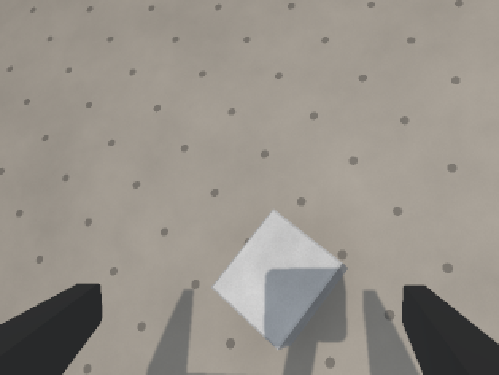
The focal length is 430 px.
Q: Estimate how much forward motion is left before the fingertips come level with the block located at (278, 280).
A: 3.4 in ahead.
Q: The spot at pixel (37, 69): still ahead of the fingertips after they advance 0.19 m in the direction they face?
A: Yes.
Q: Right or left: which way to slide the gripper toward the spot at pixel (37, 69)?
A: Left, as far as I can tell.
